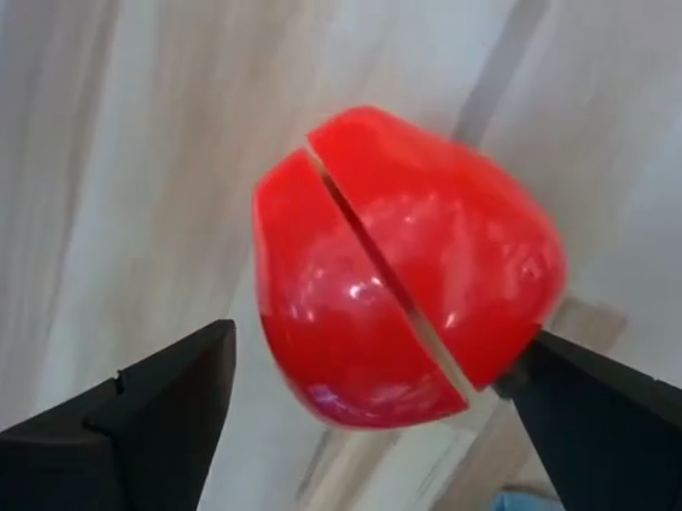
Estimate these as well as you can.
Operator: If you stretched a string from the glossy red toy fruit seen at x=404, y=270 straight to the point at x=601, y=224, how long would it be? Roughly is fine. Answer in a sentence.
Robot: That's roughly 0.08 m.
Operator: How far does the point at x=201, y=230 sit from the point at x=137, y=388? Roughly is fine. Tell me briefly.
Robot: Looks like 0.06 m.
Operator: I'd like the distance from the camera to the point at x=137, y=388. Roughly is fine. Answer in a sentence.
Robot: Its depth is about 0.07 m.
Operator: The glossy red toy fruit seen at x=404, y=270 or the point at x=661, y=234, which one's closer? Reply in plain English.
Robot: The glossy red toy fruit seen at x=404, y=270, by the look of it.
Operator: Is the point at x=290, y=300 farther from the camera than the point at x=47, y=118? True or false?
Robot: False.
Operator: Report the depth value at the point at x=201, y=230. Roughly is fine. Tell me briefly.
Robot: Estimated at 0.12 m.
